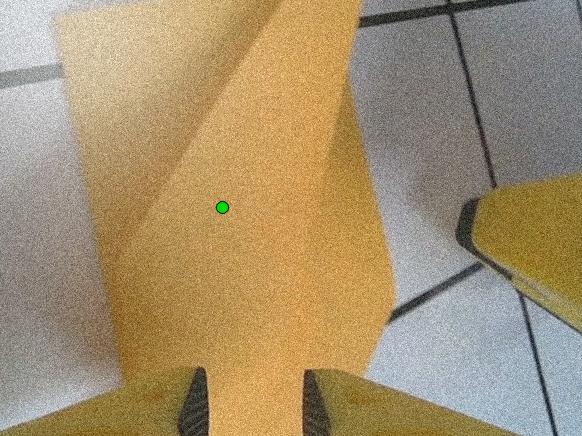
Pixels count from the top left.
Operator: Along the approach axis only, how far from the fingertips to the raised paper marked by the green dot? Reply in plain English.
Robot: Still 4.7 centimeters.
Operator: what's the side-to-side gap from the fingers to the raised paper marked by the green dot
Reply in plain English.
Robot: Something like 0.8 centimeters to the left.
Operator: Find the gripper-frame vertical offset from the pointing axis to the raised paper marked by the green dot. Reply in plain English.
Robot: Shift 1.2 centimeters up to line up.
